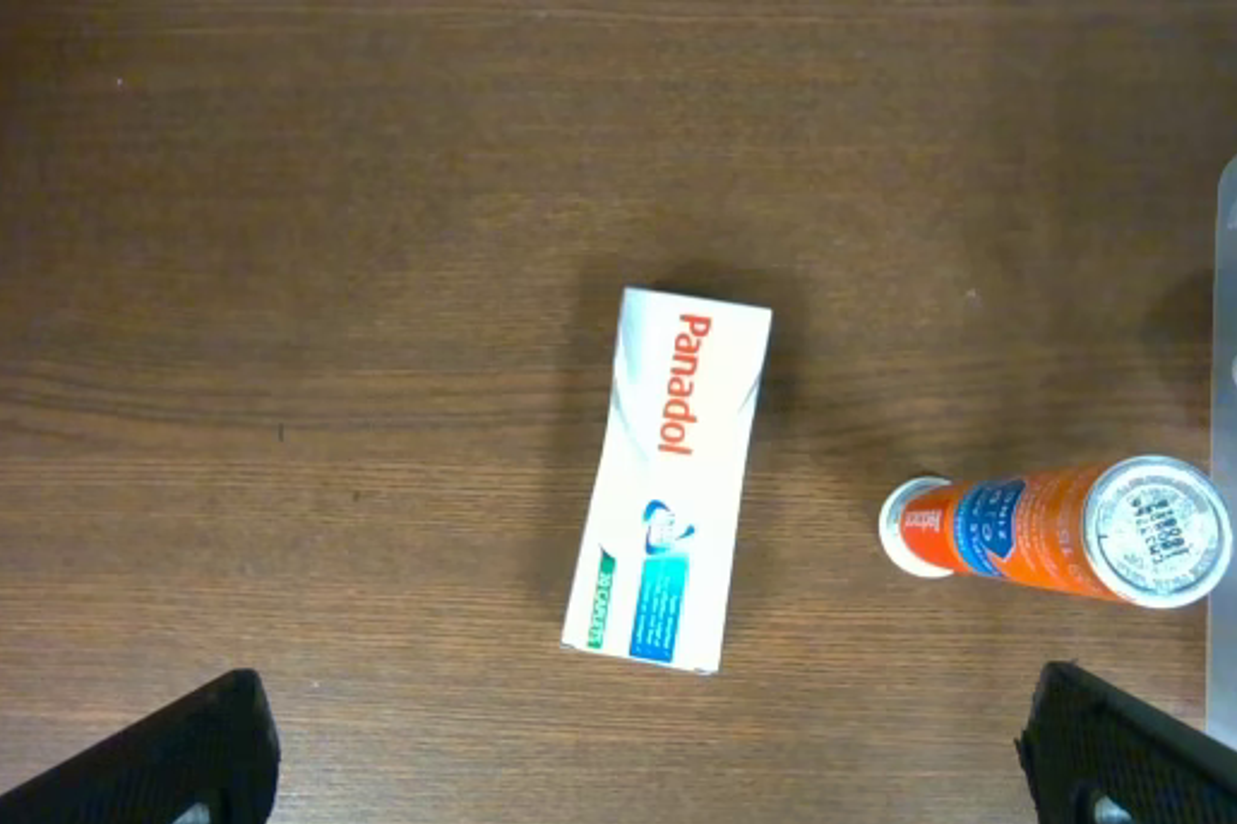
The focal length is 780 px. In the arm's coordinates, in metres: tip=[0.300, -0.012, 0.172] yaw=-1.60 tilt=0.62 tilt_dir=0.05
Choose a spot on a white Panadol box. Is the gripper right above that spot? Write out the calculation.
White Panadol box: at (659, 544)
Going straight down, the gripper lands at: (683, 616)
Error right in the picture ≈ -0.008 m
Error up in the picture ≈ 0.023 m
Picture right, in the arm's axes = (cos(yaw), sin(yaw)) = (cos(-1.60), sin(-1.60)) = (-0.029, -1.000)
Picture up, in the arm's axes = (-sin(yaw), cos(yaw)) = (1.000, -0.029)
Move = error right × picture right + error up × picture up = -0.008 × (-0.029, -1.000) + 0.023 × (1.000, -0.029) = (0.023, 0.007) m
Goal = tip + move = (0.300, -0.012) + (0.023, 0.007) = (0.323, -0.005) m
Length of the move = √(0.023² + 0.007²) = 0.024 m
Lined up (within 0.02 m)? 0.024 ≥ 0.02, so no
